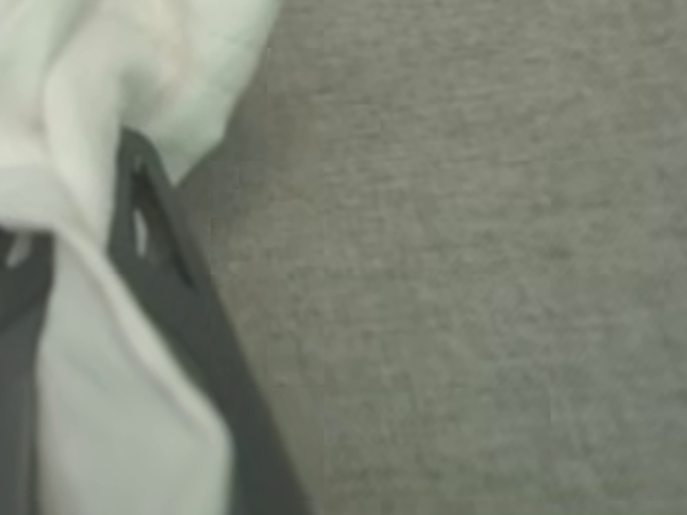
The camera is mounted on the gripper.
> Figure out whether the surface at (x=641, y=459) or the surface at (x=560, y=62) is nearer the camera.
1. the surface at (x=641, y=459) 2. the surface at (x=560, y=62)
1
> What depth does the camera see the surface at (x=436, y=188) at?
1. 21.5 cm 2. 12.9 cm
2
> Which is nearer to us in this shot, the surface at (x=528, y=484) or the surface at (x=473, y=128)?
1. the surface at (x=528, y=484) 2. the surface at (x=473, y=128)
1
